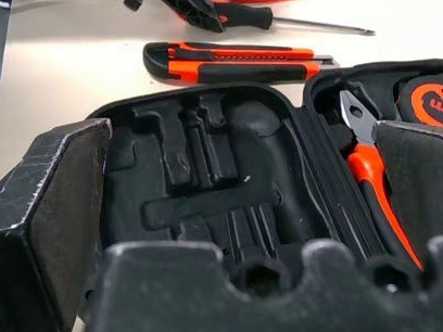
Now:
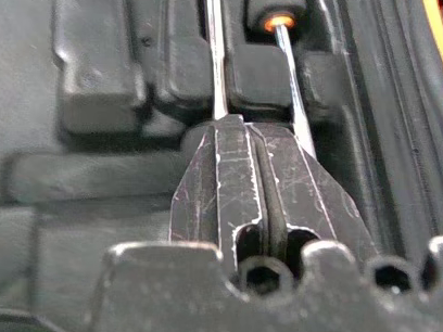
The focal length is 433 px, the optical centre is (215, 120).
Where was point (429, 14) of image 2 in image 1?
[382, 204]
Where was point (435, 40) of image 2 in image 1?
[389, 220]
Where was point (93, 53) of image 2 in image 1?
hidden
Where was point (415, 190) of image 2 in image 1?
hidden
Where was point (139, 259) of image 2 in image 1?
on the gripper
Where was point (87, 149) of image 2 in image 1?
hidden
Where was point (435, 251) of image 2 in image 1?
on the gripper
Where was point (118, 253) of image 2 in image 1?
on the gripper
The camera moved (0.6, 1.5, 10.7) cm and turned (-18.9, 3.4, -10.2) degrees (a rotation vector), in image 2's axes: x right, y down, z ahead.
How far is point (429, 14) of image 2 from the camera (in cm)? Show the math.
Same point in image 1: (382, 204)
Lens distortion: small
Without the rotation = (382, 204) rotated by (18.9, -3.4, 10.2) degrees = (346, 85)
Shift in x = 346 - 429 = -83 px
Pixels from centre = 346 - 215 = 131 px
Depth = (focal length * move right - pixels from centre * move ahead) / shift = (433 * 0.6 - 131 * 10.7) / (-83) = (259.8 - 1401.7) / (-83) = -1141.9 / (-83) = 13.8 cm
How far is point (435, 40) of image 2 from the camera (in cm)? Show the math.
Same point in image 1: (389, 220)
Lens distortion: small
Without the rotation = (389, 220) rotated by (18.9, -3.4, 10.2) degrees = (348, 101)
Shift in x = 348 - 435 = -87 px
Pixels from centre = 348 - 215 = 133 px
Depth = (focal length * move right - pixels from centre * move ahead) / shift = (433 * 0.6 - 133 * 10.7) / (-87) = (259.8 - 1423.1) / (-87) = -1163.3 / (-87) = 13.4 cm
